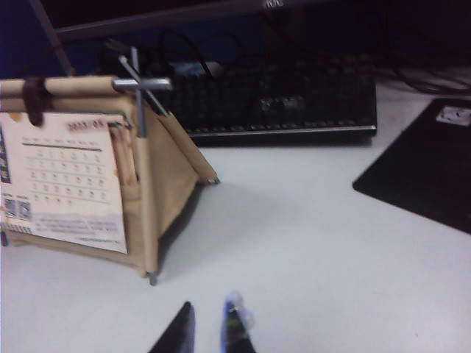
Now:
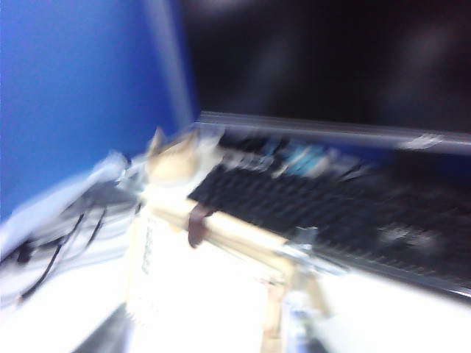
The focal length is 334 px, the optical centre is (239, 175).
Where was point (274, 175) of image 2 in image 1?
hidden
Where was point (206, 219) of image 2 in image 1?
[43, 84]
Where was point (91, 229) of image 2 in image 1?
out of view
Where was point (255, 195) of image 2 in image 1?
hidden
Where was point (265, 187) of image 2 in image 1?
hidden
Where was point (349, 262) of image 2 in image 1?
[232, 137]
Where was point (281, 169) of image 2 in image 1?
hidden
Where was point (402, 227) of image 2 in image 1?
[275, 95]
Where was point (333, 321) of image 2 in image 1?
[220, 185]
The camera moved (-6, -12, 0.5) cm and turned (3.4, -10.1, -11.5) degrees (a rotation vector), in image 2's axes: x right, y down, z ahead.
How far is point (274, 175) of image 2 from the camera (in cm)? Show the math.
Same point in image 1: hidden, so can't triangulate
Depth ~ 53.3 cm
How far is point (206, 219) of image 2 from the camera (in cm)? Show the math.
Same point in image 1: (43, 84)
Lens distortion: small
Corrected for the turn = (43, 84) rotated by (-3.4, 10.1, 11.5) degrees = (135, 83)
Shift in y = 83 - 219 = -136 px
Pixels from centre = 83 - 175 = -92 px
Depth = (focal length * move down - pixels from centre * move ahead) / shift = (334 * (-12) - (-92) * 0.5) / (-136) = (-4008 - (-46)) / (-136) = -3962 / (-136) = 29.1 cm
